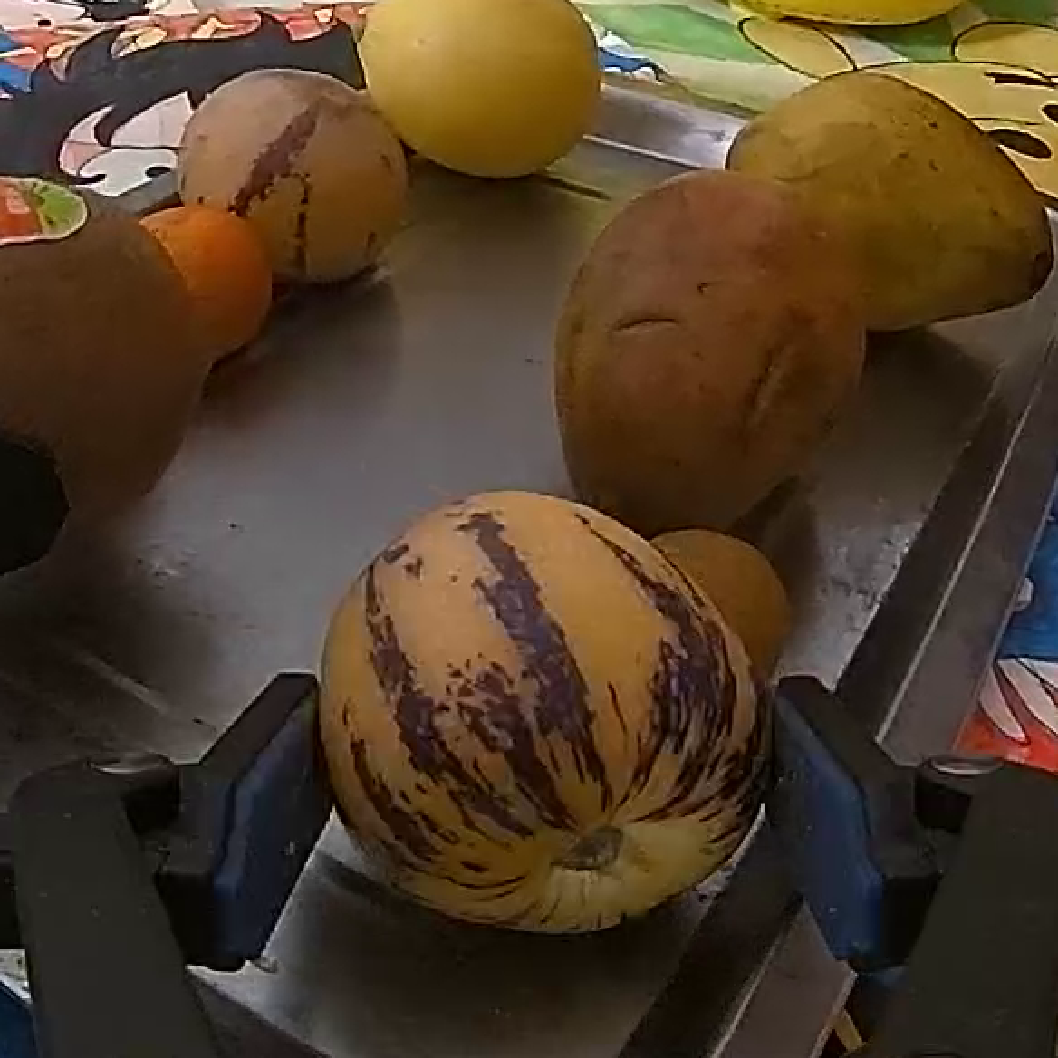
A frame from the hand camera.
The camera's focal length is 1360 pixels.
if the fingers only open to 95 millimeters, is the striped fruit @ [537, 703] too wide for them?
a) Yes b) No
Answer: b)
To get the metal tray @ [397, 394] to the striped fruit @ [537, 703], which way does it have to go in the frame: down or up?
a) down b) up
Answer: a)
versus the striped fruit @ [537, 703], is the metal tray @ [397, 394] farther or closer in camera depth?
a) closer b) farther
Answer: b)
